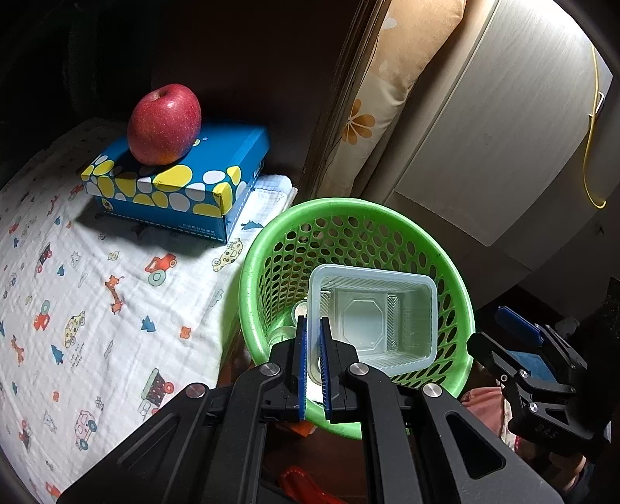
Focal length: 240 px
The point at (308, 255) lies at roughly 335 millimeters from the camera.
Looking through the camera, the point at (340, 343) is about 98 millimeters away.
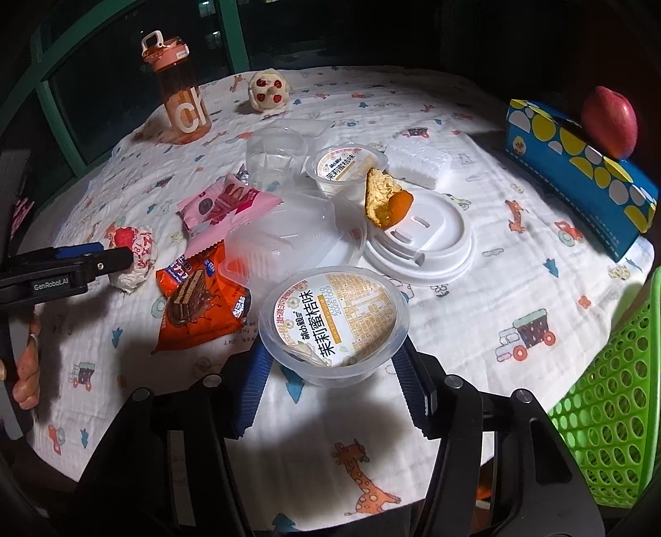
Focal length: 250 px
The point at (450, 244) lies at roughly 166 millimeters from the camera.
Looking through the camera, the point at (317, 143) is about 300 millimeters away.
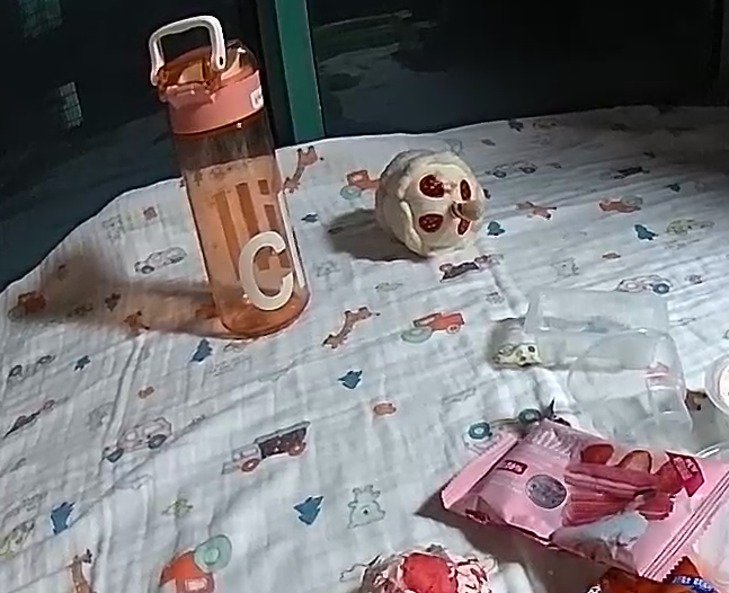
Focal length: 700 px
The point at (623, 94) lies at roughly 844 millimeters from the camera.
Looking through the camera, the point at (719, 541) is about 238 millimeters away.
